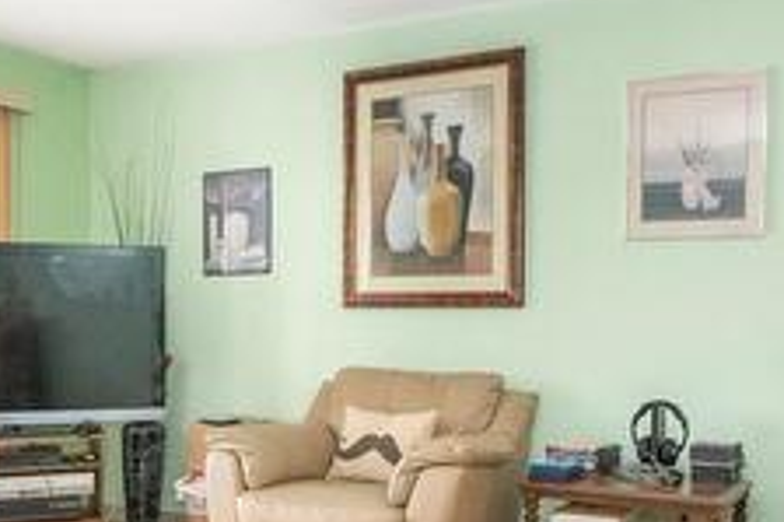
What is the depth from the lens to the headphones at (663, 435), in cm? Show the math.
Edges: (661, 398), (661, 480)
Real size parallel to the image plane ≈ 29.9 cm
Size in pixels = 480 - 398 = 82 px
Focal length ≈ 930 px
Depth = focal length * real size / size in pixels = 930 * 29.9 / 82 = 339.1 cm
